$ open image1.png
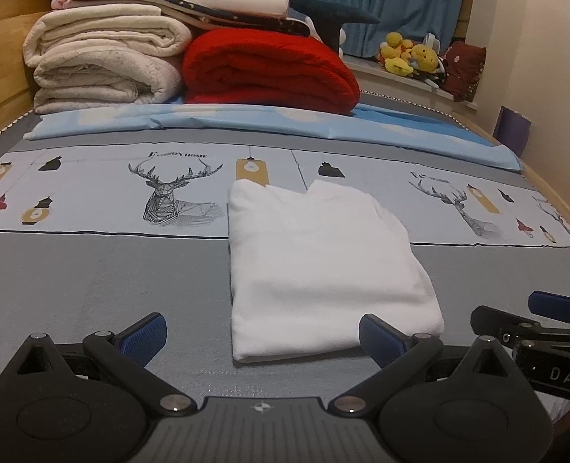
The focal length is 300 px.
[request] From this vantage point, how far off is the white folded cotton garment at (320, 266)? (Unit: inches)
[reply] 13.2 in
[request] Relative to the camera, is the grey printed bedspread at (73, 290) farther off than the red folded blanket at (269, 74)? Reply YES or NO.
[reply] NO
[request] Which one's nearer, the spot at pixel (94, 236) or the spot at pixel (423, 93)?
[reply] the spot at pixel (94, 236)
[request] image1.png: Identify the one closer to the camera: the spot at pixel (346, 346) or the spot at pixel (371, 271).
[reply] the spot at pixel (346, 346)
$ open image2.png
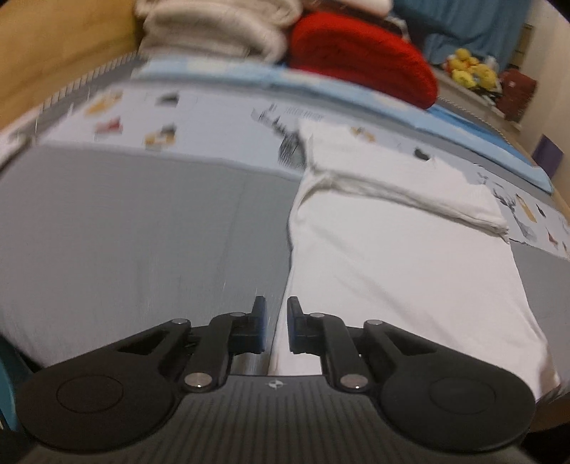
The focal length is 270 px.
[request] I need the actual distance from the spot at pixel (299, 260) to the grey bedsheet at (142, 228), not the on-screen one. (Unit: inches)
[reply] 7.6 in
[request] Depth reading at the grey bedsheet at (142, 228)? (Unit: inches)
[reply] 11.4 in
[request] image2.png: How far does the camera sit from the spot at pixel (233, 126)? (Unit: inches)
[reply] 18.7 in
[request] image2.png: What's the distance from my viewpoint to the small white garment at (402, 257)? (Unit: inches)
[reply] 12.9 in
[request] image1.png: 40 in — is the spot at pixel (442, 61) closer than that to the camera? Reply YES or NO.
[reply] NO
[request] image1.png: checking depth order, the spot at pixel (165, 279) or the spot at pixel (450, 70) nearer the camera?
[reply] the spot at pixel (165, 279)
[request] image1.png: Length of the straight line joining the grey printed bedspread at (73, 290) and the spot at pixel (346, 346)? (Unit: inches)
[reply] 13.1 in
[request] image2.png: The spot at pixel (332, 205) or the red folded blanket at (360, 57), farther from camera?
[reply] the red folded blanket at (360, 57)
